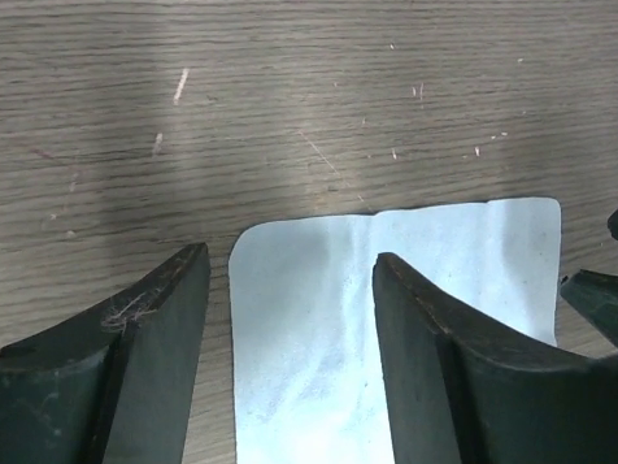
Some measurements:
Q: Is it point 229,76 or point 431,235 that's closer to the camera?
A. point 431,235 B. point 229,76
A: B
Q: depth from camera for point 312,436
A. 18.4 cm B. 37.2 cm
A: A
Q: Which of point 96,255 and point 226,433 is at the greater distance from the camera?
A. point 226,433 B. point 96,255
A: A
